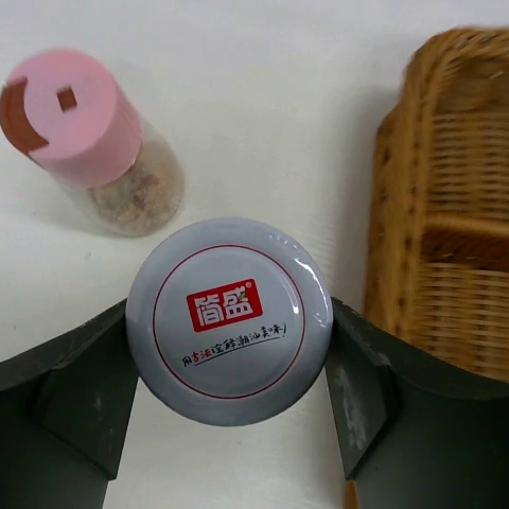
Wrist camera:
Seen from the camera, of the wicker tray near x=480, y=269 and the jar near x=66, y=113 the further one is the wicker tray.
